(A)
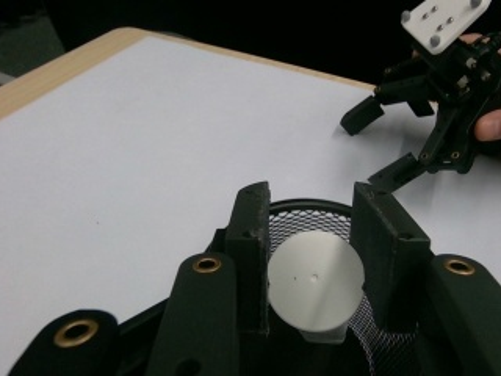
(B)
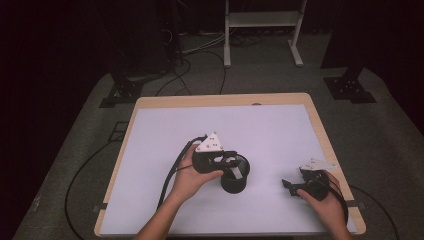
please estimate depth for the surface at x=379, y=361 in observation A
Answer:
17.7 centimetres
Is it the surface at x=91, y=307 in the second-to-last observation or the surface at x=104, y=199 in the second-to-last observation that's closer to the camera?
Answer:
The surface at x=91, y=307 in the second-to-last observation
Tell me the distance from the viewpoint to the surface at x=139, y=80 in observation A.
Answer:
41.3 centimetres
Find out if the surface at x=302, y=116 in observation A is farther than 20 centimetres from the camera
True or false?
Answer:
True
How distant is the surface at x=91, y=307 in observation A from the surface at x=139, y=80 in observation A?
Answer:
27.9 centimetres
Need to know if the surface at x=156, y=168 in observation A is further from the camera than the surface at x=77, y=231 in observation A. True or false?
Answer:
True
